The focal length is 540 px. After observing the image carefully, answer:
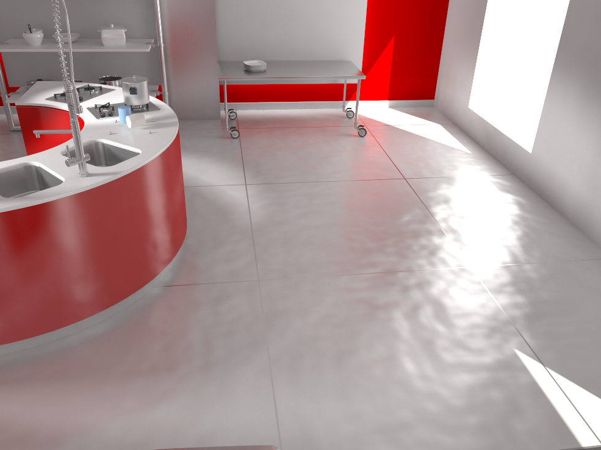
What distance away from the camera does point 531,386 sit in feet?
9.36

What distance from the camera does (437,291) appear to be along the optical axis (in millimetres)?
3566

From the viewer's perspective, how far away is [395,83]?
693cm

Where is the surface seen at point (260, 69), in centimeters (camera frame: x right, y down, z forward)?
(-43, -167, 578)

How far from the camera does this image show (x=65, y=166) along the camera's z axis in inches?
118

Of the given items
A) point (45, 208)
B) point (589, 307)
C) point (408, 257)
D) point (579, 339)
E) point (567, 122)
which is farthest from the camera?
point (567, 122)

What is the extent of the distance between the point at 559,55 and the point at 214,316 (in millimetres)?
3513

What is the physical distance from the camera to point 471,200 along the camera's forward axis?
4.75 meters

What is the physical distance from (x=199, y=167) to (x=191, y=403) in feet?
9.58

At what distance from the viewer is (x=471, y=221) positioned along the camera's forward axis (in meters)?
4.41

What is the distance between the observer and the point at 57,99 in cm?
406

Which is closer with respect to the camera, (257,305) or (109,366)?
(109,366)

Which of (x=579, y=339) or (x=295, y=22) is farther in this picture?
(x=295, y=22)

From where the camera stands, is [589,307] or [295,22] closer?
[589,307]

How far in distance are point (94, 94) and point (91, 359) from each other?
2.18m

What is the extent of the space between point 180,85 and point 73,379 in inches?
163

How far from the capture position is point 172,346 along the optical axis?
10.0 feet

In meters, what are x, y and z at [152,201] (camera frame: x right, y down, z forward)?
(-0.89, -0.14, 3.25)

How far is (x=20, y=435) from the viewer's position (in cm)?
251

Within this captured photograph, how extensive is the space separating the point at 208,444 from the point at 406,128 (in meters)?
4.74

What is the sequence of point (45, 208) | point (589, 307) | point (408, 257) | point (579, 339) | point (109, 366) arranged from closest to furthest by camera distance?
point (45, 208), point (109, 366), point (579, 339), point (589, 307), point (408, 257)

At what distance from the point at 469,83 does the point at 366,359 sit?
4189 mm

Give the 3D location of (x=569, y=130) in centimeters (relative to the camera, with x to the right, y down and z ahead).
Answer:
(219, -77, 439)
